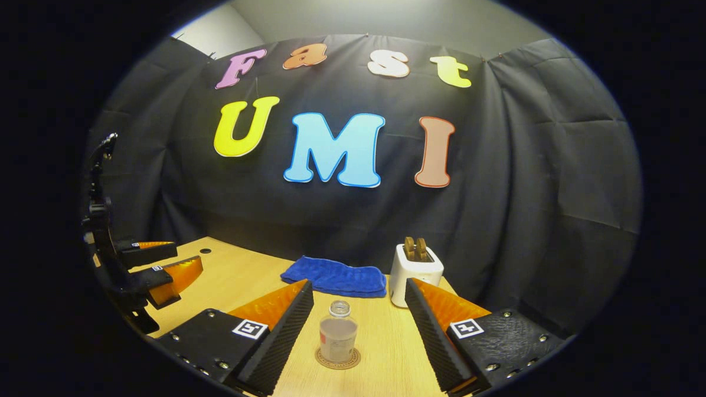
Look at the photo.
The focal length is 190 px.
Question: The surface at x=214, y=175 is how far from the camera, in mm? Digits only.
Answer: 663

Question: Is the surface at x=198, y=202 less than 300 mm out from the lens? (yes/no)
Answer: No.

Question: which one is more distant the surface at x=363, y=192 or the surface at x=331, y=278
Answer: surface at x=363, y=192

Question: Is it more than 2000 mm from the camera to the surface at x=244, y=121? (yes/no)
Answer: No.

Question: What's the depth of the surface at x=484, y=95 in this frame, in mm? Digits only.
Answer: 549

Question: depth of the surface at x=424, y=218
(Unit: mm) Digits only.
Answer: 606

